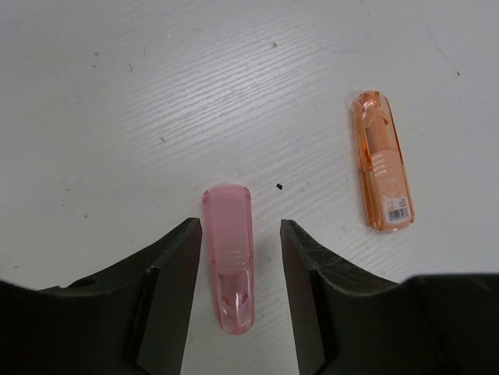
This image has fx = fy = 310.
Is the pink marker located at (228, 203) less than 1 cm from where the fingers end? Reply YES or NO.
NO.
